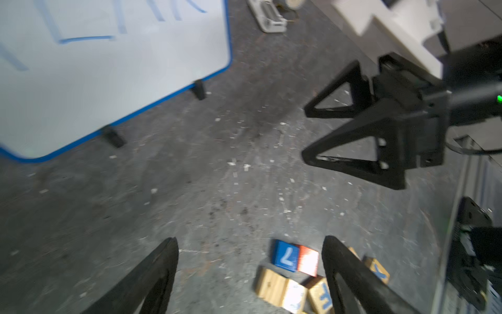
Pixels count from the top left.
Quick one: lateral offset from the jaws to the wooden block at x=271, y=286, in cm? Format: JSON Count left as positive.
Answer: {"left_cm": -2.5}
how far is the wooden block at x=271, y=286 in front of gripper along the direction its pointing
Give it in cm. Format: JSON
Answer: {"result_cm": 6.0}
